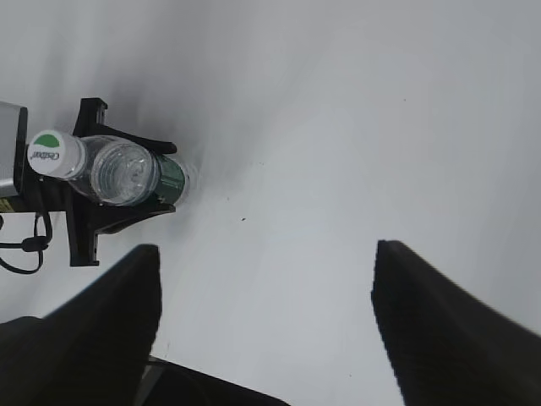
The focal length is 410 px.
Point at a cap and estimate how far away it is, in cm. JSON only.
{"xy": [57, 154], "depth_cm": 28.1}
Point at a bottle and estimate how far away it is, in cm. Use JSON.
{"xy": [107, 168], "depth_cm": 32.5}
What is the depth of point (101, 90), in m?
0.481
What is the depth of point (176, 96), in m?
0.458
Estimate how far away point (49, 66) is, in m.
0.501
